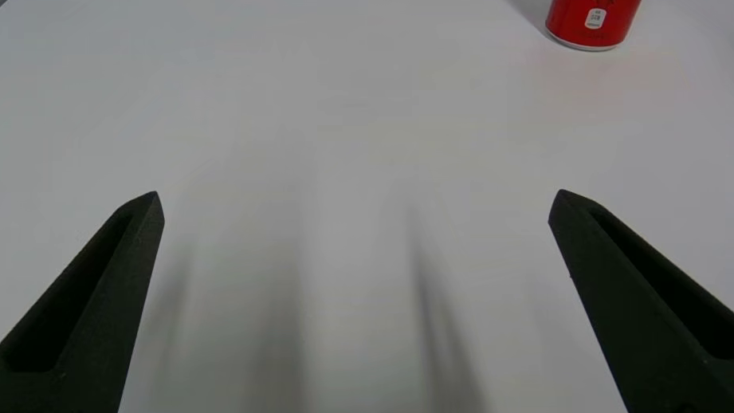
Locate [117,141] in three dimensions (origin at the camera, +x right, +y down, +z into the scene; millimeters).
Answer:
(-143, -37, 285)

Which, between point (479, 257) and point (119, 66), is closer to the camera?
point (479, 257)

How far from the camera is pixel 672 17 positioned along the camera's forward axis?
17.47 inches

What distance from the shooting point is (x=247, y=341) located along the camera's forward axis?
196 millimetres

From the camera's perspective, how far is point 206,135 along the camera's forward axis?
293mm

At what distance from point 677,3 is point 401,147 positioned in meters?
0.329

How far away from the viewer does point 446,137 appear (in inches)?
12.00

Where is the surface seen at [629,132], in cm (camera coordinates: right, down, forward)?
(15.4, -4.3, 31.9)

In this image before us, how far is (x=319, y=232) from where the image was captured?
0.794ft

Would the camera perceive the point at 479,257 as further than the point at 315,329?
Yes

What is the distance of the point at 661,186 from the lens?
0.282m

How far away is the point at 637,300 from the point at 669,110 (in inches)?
11.54

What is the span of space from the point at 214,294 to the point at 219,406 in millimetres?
50

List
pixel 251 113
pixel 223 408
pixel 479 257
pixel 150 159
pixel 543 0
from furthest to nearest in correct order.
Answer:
1. pixel 543 0
2. pixel 251 113
3. pixel 150 159
4. pixel 479 257
5. pixel 223 408

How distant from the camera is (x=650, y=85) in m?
0.360

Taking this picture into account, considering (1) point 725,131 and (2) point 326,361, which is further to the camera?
(1) point 725,131

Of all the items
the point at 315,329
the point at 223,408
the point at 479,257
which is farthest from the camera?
the point at 479,257

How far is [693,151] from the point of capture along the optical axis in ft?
1.007

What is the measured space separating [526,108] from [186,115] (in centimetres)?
21.0

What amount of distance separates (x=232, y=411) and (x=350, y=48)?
280 millimetres

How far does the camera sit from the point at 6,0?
1.428 ft

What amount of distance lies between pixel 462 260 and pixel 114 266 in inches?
6.71

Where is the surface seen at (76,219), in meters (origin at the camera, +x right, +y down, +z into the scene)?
(-0.141, 0.006, 0.237)
